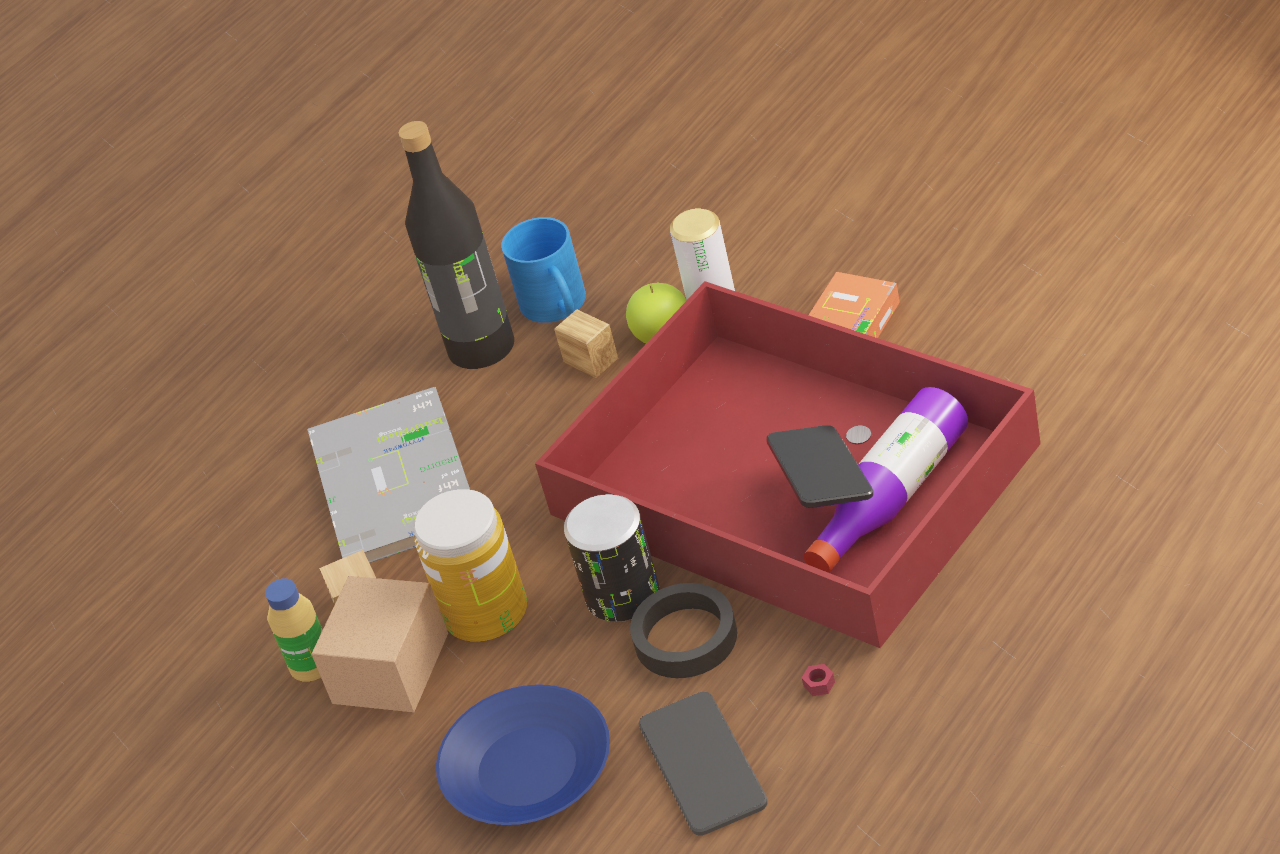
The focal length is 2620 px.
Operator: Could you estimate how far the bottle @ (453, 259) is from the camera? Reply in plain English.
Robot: About 2.76 m from the camera.
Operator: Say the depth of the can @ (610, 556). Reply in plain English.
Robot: The depth is 2.48 m.
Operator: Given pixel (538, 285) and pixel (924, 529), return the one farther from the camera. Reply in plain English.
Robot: Probably pixel (538, 285).
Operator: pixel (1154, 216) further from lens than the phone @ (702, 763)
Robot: Yes.
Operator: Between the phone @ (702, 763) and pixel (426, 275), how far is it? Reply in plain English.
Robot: ~0.67 m
